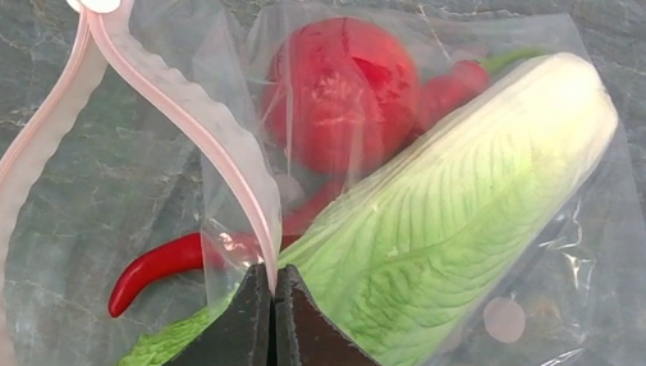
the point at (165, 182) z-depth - 282mm
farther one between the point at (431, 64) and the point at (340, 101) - The point at (431, 64)
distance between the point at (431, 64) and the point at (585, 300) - 168mm
